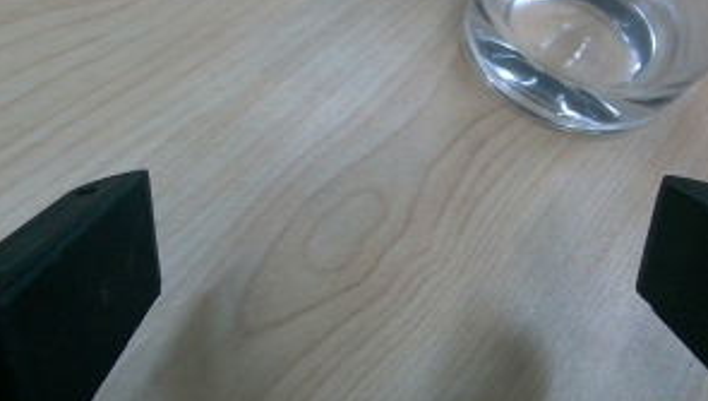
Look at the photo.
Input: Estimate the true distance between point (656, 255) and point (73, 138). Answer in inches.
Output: 5.0 in
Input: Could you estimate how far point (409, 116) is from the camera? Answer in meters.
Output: 0.139 m
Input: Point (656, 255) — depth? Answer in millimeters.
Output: 89 mm
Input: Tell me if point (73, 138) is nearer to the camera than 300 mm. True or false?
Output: true
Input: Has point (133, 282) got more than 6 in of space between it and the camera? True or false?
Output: false
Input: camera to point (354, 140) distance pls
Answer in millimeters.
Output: 134 mm
